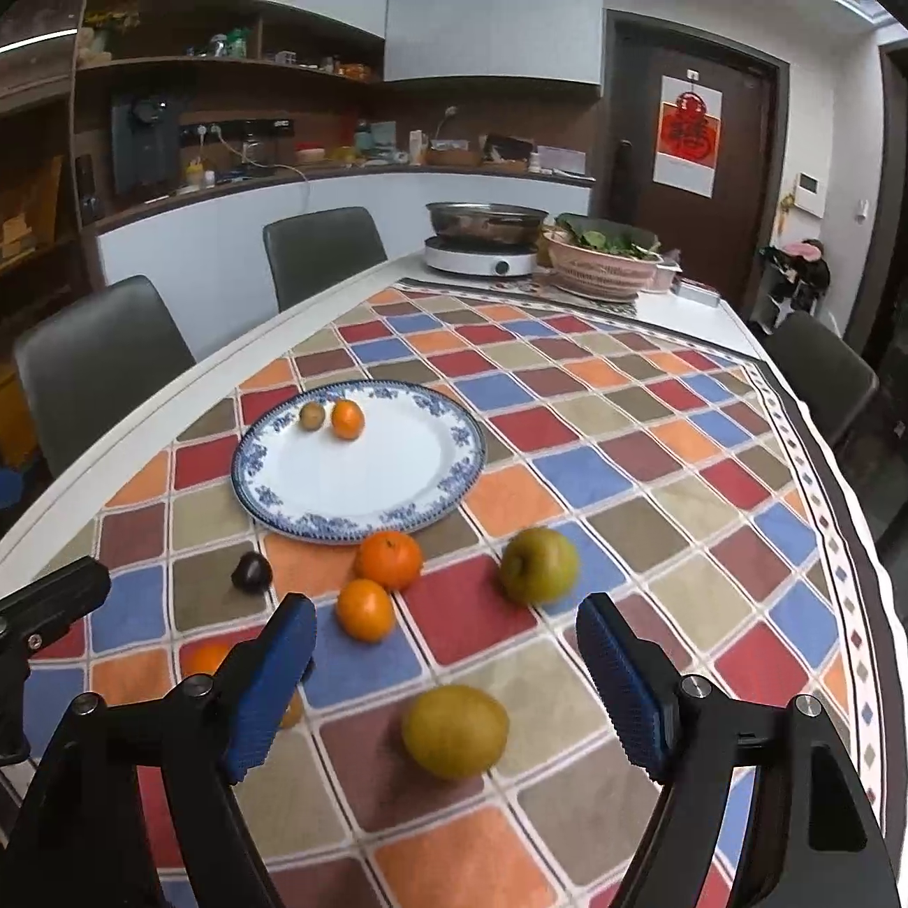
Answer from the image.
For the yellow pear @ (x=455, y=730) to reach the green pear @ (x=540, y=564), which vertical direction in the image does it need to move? up
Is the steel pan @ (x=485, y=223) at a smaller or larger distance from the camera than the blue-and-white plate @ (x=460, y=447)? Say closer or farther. farther
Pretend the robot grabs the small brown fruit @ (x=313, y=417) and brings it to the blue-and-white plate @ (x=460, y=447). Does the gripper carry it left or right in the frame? right
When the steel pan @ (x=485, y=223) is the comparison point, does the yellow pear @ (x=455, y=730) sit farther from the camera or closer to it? closer
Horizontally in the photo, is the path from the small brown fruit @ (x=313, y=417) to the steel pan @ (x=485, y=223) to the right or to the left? right
